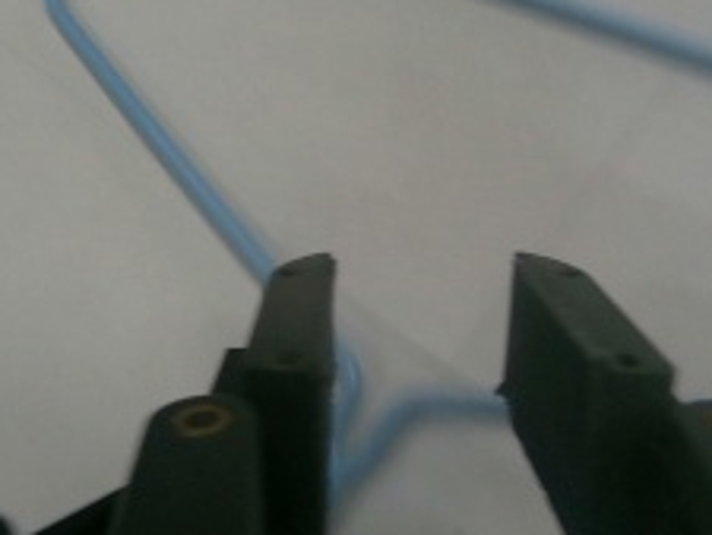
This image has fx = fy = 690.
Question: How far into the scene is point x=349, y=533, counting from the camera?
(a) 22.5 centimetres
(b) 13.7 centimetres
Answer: (b) 13.7 centimetres

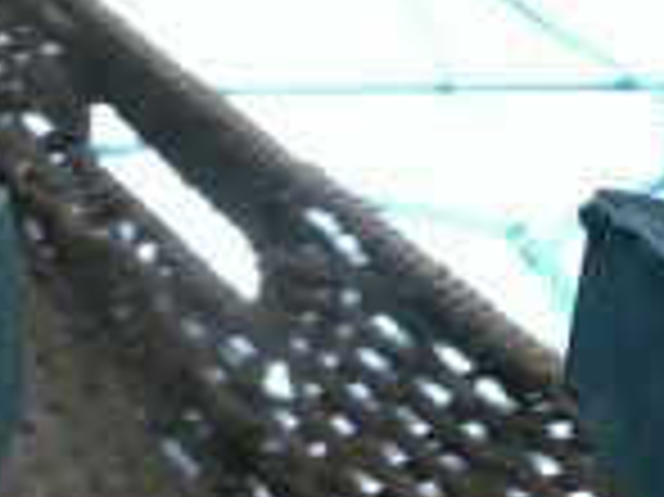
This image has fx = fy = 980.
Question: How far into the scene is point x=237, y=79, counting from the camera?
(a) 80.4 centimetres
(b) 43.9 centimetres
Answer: (b) 43.9 centimetres

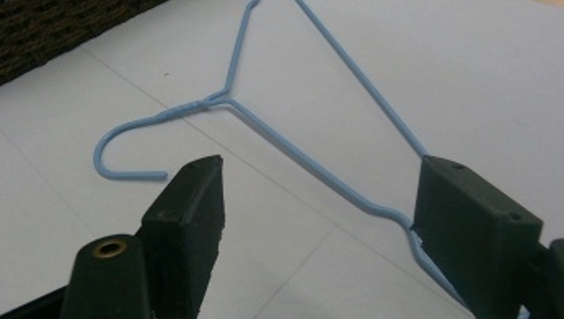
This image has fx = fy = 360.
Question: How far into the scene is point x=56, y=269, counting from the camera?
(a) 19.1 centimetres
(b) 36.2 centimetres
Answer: (a) 19.1 centimetres

